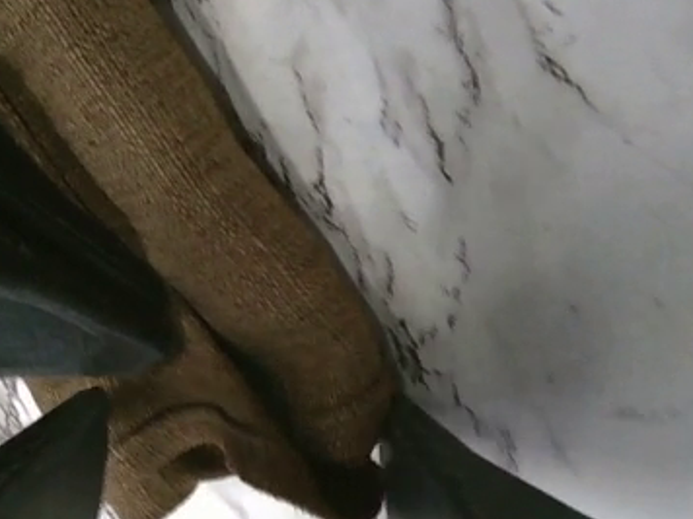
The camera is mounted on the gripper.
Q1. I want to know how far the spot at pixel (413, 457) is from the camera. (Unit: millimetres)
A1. 111 mm.

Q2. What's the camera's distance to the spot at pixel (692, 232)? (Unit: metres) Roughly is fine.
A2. 0.11 m.

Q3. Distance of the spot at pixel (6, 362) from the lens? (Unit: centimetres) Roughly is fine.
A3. 13 cm.

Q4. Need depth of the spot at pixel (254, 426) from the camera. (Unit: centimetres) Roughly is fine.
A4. 14 cm.

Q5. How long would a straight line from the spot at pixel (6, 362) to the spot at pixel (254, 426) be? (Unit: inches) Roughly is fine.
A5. 2 in.

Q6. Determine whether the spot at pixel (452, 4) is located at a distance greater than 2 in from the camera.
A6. Yes.

